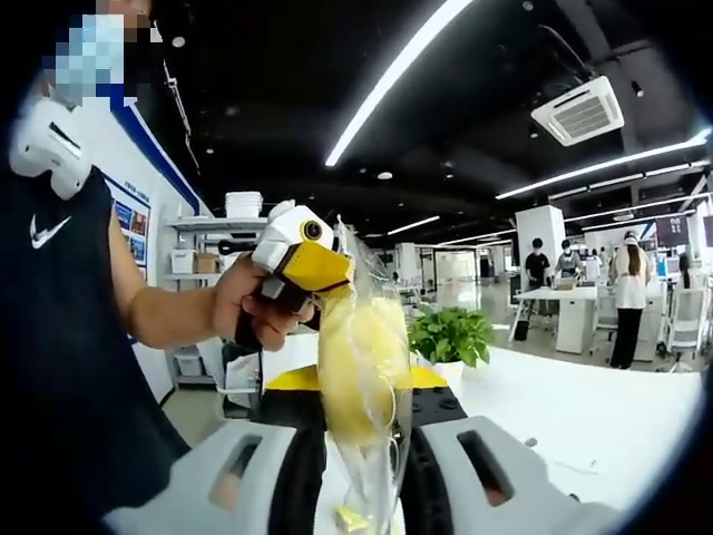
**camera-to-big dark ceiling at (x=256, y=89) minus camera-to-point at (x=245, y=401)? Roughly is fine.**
46 cm.

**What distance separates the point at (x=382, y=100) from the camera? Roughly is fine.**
177 cm.

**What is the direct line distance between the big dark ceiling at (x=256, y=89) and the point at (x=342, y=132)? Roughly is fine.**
102 cm.

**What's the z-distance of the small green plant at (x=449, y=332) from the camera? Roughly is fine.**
73 cm.

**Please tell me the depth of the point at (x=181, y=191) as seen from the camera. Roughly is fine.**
227 cm.

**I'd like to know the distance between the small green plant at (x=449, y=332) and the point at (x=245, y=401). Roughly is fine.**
118 cm.

